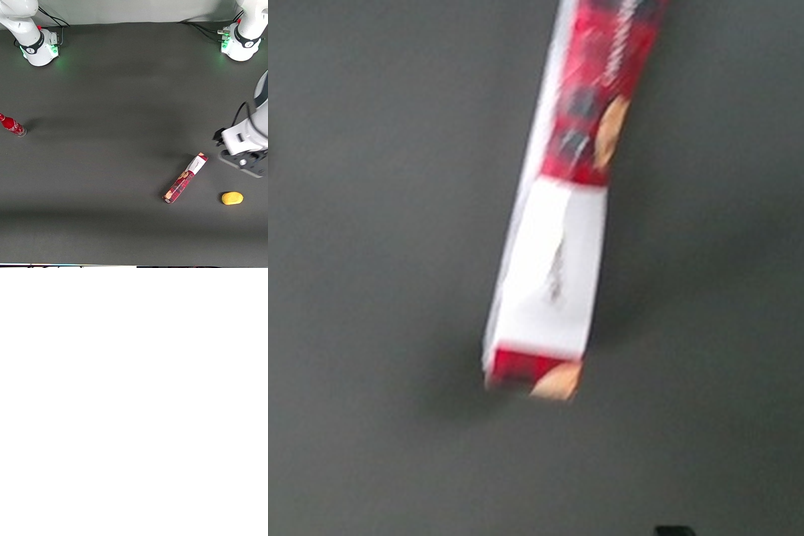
### How far away does the box seen at x=592, y=111 sit from the point where this was shot in cm? Leave out the unit.
31.6

### Depth of pixel x=453, y=67 from the viewer in cm? Leave out the unit.
38.3

### what is distance of pixel x=674, y=11 to the camera
[cm] Leave out the unit.
38.8

### Range to pixel x=446, y=211 in cm? Leave out the unit.
39.4

### Find the depth of pixel x=678, y=327. [cm] Leave out the unit.
41.5

### Range to pixel x=341, y=189 in cm? Leave out the unit.
38.6

### Pixel x=702, y=12 — depth in cm? Leave out the unit.
39.0

### Is the separation between pixel x=628, y=521 and the camera under 96 cm? Answer yes or no.
yes

